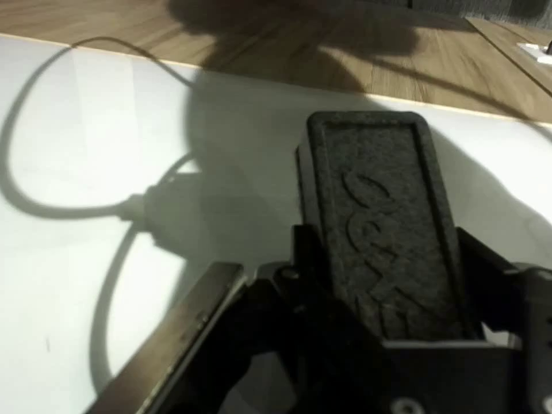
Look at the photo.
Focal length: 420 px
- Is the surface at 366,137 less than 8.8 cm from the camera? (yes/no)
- No.
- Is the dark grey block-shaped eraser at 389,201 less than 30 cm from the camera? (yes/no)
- Yes.
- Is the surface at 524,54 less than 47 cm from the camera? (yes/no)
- No.
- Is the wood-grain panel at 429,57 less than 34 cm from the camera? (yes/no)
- No.
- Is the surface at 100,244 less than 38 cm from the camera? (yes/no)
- Yes.
